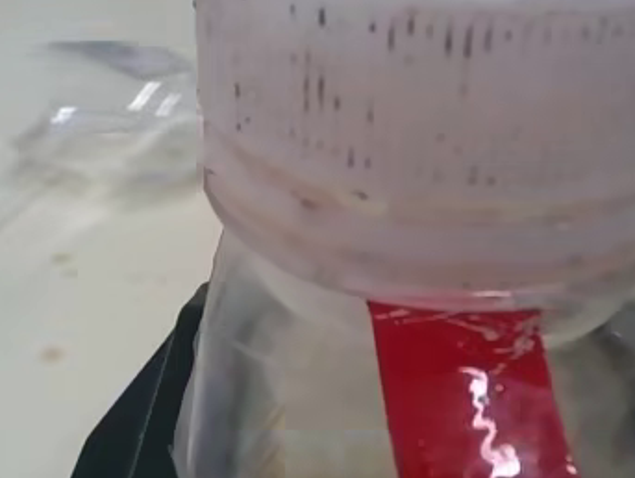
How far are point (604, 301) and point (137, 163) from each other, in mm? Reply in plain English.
The vector from point (604, 301) to point (137, 163) has a length of 289 mm.
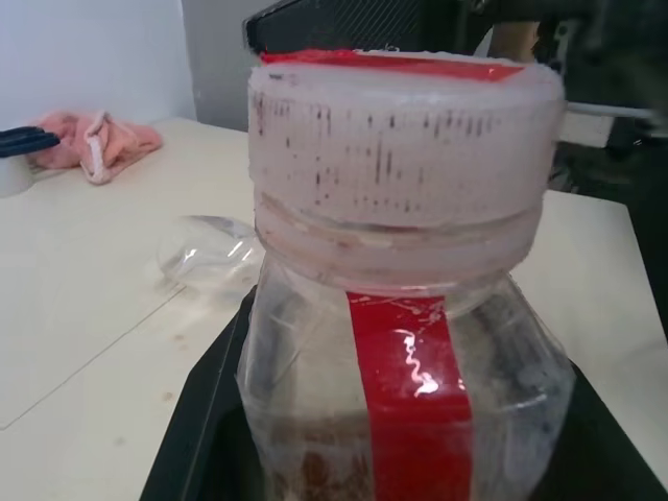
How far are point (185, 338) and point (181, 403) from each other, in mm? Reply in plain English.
The vector from point (185, 338) to point (181, 403) has a length of 252 mm.
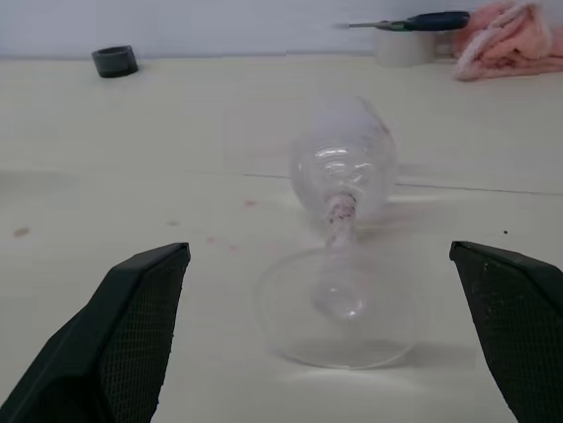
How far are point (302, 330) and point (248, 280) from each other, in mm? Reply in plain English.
The vector from point (302, 330) to point (248, 280) has a length of 42 mm.
